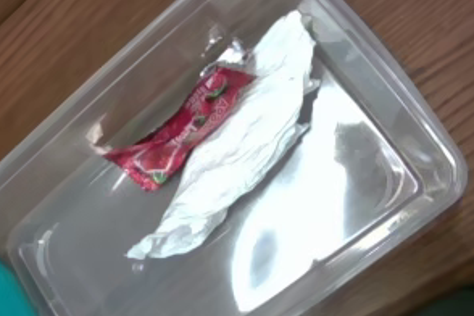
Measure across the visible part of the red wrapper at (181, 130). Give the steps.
Physical size ~ 11.6 cm
Endpoints: (127, 174), (250, 75)
Size in the image = sqrt((250 - 127)**2 + (174 - 75)**2) = 158 px
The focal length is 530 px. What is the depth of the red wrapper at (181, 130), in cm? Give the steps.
Depth = focal length * physical size / size in the image = 530 * 11.6 / 158 = 38.9 cm
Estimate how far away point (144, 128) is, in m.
0.415
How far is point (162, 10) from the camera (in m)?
0.425
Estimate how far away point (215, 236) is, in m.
0.404
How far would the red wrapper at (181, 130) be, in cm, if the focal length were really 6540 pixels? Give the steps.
Depth = focal length * physical size / size in the image = 6540 * 11.6 / 158 = 480.2 cm
